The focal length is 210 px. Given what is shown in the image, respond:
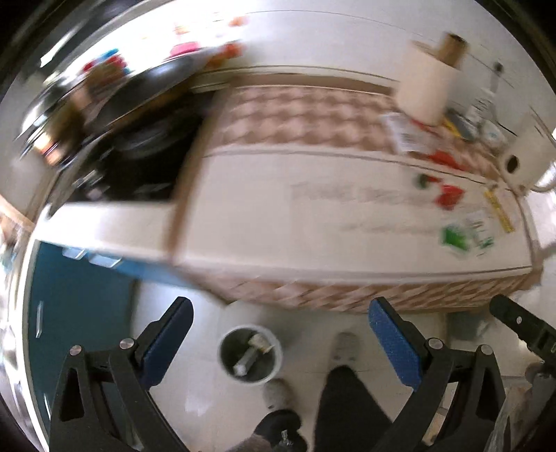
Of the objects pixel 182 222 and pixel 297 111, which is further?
pixel 297 111

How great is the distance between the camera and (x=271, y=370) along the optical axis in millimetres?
761

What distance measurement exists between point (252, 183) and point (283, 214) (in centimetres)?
8.5

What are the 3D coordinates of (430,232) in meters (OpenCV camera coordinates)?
(0.267, -0.005, 0.306)

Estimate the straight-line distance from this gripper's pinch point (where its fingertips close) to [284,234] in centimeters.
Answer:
19.3

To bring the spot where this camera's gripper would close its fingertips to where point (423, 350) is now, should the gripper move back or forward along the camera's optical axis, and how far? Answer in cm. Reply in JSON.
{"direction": "back", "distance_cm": 6.9}

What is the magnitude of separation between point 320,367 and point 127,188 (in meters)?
1.05

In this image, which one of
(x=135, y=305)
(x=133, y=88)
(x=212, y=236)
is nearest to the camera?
(x=212, y=236)

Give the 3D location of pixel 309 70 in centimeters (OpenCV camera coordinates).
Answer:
(9.1, -49.3, 48.8)

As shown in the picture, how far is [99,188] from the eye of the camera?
0.40 metres

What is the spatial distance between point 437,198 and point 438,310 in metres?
0.42

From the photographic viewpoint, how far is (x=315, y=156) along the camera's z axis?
0.39 m

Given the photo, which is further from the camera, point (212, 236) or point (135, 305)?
point (135, 305)

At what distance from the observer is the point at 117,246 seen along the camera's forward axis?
0.33 metres

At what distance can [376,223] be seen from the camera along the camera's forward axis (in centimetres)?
32.0

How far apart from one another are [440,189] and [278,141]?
359 mm

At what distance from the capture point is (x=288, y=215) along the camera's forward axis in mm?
332

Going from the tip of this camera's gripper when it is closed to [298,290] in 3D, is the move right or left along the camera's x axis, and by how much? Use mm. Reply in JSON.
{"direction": "right", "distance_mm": 33}

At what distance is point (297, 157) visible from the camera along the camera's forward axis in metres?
0.39

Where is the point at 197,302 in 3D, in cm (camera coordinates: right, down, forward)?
(-43.3, 35.3, 103.6)

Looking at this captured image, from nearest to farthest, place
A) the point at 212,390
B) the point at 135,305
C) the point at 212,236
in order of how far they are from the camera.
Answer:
the point at 212,236 < the point at 212,390 < the point at 135,305

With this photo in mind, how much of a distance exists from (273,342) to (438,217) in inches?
26.15

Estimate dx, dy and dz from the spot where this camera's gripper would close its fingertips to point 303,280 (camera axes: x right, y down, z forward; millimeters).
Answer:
(36, 30, 171)

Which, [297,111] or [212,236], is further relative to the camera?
[297,111]

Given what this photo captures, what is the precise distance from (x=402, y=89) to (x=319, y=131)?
0.29 metres

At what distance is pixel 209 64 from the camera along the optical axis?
0.47m

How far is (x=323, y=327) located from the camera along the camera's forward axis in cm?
96.0
